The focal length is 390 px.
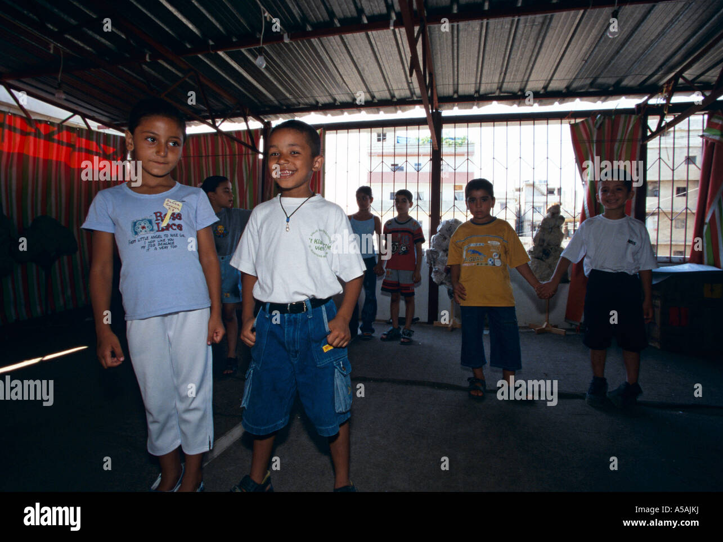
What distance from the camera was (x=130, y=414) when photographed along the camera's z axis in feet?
9.15

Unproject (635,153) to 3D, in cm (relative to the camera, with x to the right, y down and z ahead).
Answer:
(411, -176, 582)

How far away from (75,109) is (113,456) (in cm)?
696

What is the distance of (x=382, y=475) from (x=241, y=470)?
0.75m

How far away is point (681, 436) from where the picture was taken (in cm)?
246

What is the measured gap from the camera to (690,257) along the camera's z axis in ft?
18.9

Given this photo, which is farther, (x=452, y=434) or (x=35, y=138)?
(x=35, y=138)

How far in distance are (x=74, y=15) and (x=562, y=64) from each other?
5933 mm

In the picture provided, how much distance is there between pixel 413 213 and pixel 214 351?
408cm

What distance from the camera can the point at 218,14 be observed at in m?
4.23

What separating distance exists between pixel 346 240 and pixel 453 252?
1785mm

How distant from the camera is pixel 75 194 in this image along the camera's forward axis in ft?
23.1

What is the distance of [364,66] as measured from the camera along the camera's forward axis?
17.3 feet

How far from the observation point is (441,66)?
526 cm

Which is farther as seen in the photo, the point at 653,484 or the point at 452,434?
the point at 452,434

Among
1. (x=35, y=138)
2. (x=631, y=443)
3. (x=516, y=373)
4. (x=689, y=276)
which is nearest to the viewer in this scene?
(x=631, y=443)

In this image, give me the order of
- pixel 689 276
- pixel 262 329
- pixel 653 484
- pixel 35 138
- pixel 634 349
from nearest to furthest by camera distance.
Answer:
pixel 262 329
pixel 653 484
pixel 634 349
pixel 689 276
pixel 35 138

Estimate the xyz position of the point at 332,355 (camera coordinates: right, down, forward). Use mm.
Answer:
(-120, 354, 1621)

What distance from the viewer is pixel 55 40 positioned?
4228 millimetres

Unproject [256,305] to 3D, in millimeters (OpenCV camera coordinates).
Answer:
(-492, 163, 1824)

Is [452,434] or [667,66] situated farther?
[667,66]

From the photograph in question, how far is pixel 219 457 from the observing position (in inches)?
86.8

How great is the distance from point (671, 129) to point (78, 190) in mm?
9982
